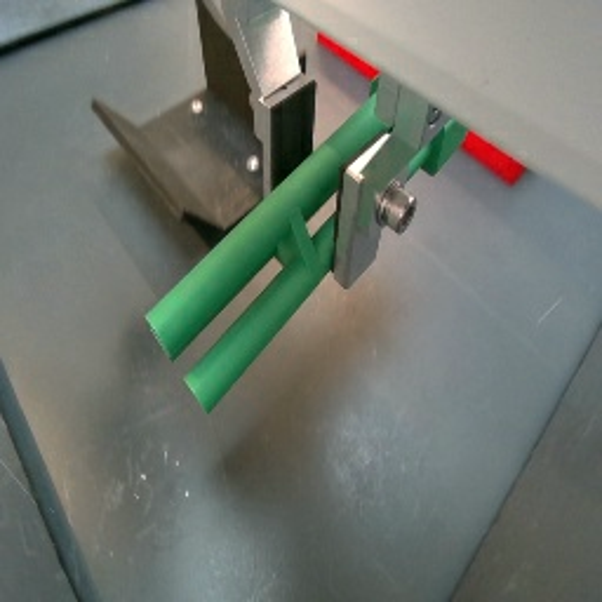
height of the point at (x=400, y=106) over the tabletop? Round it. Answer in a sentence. It's 14 centimeters up.
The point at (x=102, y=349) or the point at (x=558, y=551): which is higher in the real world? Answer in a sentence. It's the point at (x=558, y=551).
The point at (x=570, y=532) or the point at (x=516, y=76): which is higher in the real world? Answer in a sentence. It's the point at (x=516, y=76).
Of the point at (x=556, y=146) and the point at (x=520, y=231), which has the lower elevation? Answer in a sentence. The point at (x=520, y=231) is lower.
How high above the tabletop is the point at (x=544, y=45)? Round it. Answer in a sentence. Its height is 17 centimeters.
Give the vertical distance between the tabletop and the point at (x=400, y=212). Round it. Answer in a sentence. Its height is 12 centimeters.
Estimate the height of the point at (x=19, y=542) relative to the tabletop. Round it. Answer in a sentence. It's 2 centimeters up.
